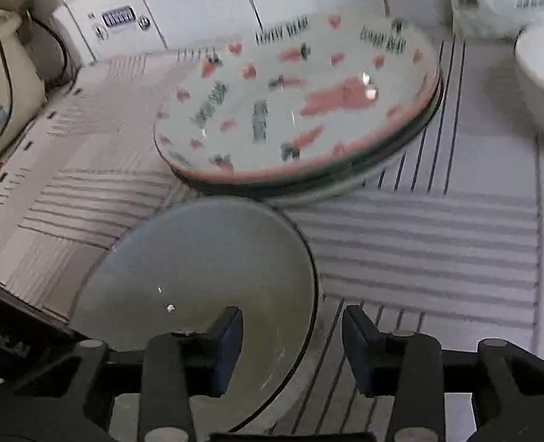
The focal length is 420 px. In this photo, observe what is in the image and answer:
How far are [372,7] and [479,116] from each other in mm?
196

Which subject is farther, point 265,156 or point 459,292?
point 265,156

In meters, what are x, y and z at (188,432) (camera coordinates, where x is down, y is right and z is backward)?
(0.033, -0.013, -0.058)

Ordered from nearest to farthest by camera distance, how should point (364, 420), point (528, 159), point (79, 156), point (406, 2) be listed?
point (364, 420) → point (528, 159) → point (406, 2) → point (79, 156)

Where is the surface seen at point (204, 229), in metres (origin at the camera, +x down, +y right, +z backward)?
(0.004, -0.030, -0.185)

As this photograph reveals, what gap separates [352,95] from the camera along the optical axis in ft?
0.908

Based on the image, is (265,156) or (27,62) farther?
(27,62)

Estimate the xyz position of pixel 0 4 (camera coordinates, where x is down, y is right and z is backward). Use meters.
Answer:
(-0.309, -0.396, -0.447)

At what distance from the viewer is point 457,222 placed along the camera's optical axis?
0.696ft

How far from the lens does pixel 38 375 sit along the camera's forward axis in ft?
0.238

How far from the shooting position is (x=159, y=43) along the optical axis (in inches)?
20.55

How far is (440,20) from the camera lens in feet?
1.170

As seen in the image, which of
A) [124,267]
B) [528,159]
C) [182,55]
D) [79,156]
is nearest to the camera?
[124,267]

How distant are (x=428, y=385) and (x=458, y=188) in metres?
0.183

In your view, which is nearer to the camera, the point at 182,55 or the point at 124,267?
the point at 124,267

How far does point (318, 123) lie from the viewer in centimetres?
26.6

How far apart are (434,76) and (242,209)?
14.2cm

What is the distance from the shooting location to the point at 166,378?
0.243ft

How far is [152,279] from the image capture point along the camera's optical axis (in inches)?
7.47

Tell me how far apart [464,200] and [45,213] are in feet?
1.207

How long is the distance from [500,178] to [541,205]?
0.103 ft

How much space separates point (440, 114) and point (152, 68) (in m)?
0.368

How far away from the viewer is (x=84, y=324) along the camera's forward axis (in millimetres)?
167
